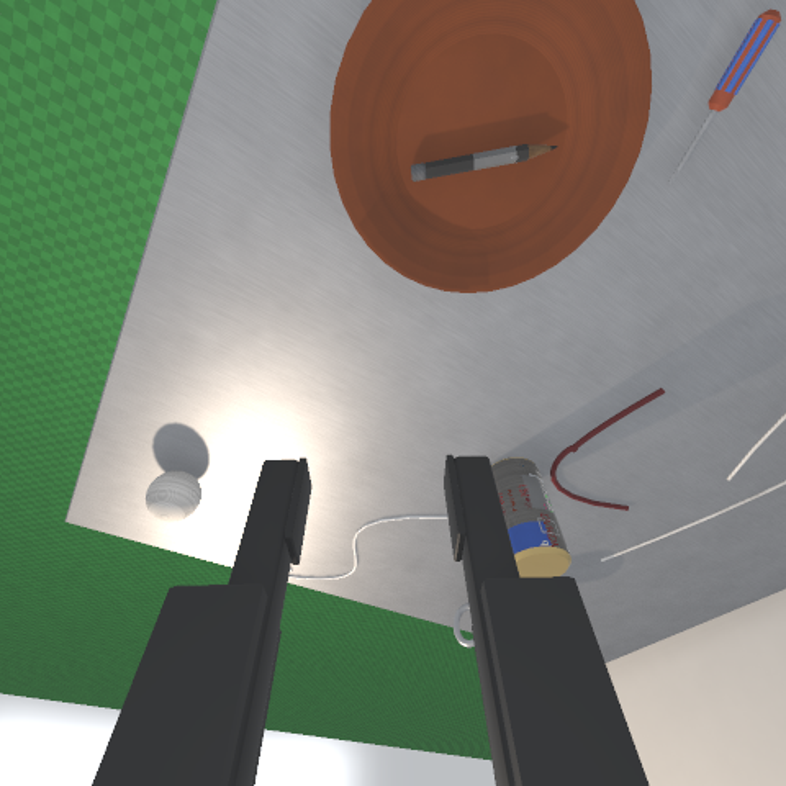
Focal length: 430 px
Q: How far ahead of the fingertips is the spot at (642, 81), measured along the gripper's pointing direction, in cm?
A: approx. 21.6 cm
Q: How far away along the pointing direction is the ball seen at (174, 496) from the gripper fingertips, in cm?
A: approx. 19.7 cm
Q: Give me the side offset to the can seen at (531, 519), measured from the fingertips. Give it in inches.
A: right 5.8 in
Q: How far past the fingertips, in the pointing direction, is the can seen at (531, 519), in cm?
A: approx. 15.4 cm
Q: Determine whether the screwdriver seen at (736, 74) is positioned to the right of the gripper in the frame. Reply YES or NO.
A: YES
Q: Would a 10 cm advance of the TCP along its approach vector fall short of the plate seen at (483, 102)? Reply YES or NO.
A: YES
